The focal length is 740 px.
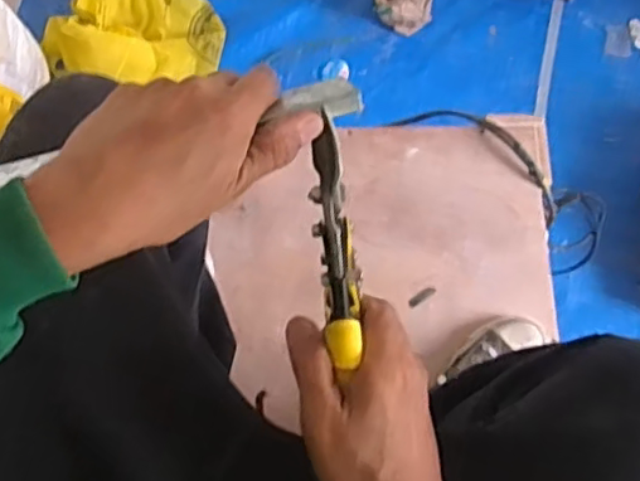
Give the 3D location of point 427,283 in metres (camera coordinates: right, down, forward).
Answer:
(0.144, 0.055, 1.026)

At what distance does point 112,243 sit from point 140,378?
6.38 inches

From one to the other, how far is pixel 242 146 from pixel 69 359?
0.211 metres

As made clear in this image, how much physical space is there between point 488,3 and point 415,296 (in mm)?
993

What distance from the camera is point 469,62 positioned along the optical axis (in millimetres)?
1742

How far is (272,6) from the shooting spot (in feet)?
5.490

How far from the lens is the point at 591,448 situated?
1.656ft

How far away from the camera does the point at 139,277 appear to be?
51.1 cm

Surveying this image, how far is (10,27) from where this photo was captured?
135.6 centimetres

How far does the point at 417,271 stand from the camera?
1.031m

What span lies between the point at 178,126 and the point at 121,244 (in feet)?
0.231

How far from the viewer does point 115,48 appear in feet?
4.983

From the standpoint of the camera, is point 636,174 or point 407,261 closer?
point 407,261

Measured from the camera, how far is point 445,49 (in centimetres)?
174.0

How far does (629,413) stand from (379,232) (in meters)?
0.561

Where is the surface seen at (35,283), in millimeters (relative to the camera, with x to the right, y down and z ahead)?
(-147, 22, 377)

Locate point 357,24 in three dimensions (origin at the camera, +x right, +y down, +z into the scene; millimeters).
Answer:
(86, -510, 1705)

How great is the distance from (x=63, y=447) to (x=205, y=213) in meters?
0.214

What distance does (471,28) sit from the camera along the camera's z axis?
1.744 meters
